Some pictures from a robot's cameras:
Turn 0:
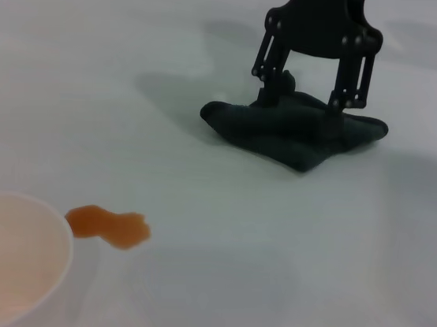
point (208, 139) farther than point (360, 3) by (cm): 6.5
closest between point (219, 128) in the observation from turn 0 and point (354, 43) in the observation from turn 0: point (354, 43) in the observation from turn 0
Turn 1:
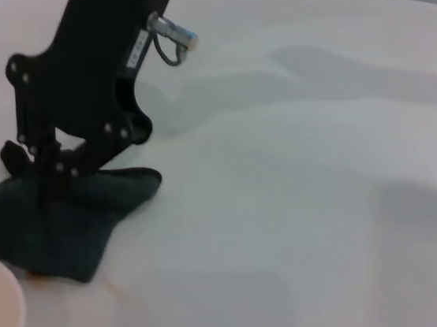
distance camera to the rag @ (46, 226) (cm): 28.8
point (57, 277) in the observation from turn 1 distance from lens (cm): 28.5
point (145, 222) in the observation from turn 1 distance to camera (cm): 32.9
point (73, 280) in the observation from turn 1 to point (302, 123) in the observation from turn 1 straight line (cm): 25.9
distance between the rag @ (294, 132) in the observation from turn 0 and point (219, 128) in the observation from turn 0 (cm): 6.1
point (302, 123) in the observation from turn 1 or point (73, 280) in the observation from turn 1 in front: point (73, 280) in the observation from turn 1
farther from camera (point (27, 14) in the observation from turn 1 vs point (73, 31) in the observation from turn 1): point (27, 14) in the observation from turn 1
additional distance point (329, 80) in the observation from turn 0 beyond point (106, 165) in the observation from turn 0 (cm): 13.8
